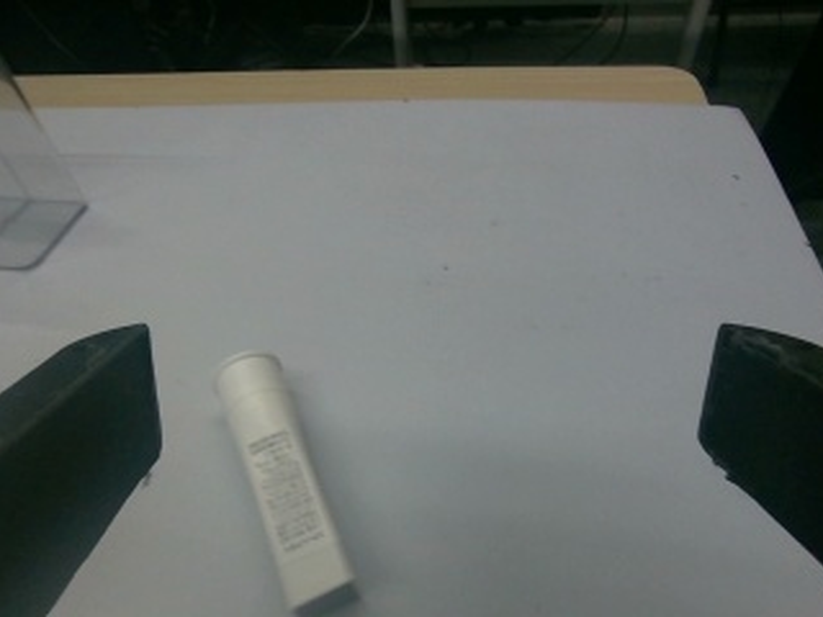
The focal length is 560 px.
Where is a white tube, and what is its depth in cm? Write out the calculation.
Location: (286, 502)
Edge pixels: (253, 492), (311, 473)
Size in the image = √((311 − 253)² + (492 − 473)²) = 61 px
Real size ≈ 1.9 cm
Depth = focal length × real size / size in the image = 560 × 1.9 / 61 = 17.4 cm
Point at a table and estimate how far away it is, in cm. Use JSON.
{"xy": [551, 232], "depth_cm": 26.9}
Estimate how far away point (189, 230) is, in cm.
30.0
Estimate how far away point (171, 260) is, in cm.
28.4
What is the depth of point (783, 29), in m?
1.75
